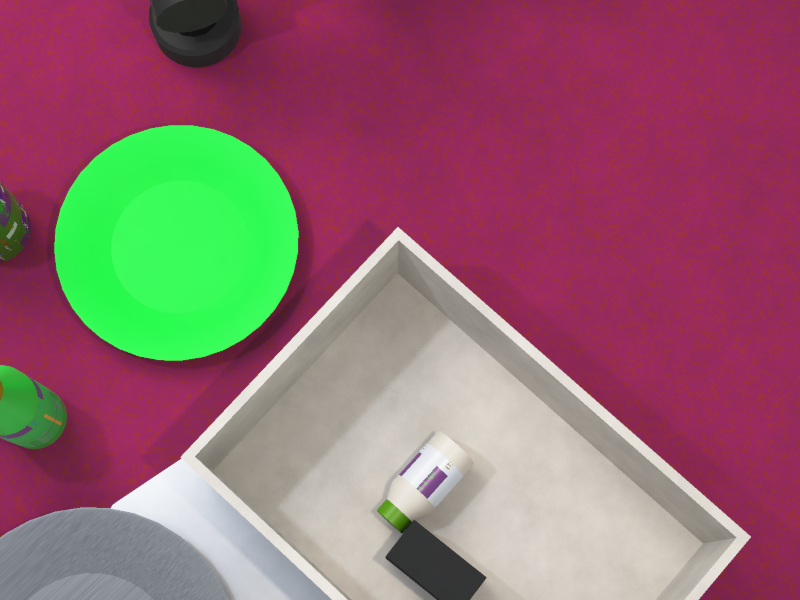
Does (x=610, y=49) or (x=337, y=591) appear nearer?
(x=337, y=591)

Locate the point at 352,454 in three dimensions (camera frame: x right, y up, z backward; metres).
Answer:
(-0.042, -0.138, -1.195)

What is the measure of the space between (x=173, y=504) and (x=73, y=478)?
0.305ft

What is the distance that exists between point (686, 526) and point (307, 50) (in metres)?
0.56

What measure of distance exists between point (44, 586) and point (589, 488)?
486 millimetres

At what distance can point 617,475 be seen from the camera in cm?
119.3

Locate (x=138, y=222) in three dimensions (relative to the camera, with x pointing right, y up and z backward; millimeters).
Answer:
(-242, 72, -1241)

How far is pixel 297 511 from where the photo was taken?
118.4cm

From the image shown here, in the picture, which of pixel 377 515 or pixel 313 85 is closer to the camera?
pixel 377 515

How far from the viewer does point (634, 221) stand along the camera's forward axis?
1249mm

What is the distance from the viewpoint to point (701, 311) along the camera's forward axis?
48.48 inches

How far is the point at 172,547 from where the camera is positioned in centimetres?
116.5

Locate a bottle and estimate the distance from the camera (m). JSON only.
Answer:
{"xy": [425, 482], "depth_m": 1.148}

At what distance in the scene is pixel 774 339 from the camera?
4.023ft

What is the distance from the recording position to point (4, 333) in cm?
122.2

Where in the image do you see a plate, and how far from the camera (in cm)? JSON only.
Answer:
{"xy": [176, 242], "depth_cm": 123.7}

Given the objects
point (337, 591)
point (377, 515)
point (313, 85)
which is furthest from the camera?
point (313, 85)

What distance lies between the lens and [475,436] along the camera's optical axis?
1.20 meters

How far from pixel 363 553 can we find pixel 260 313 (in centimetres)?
23.2
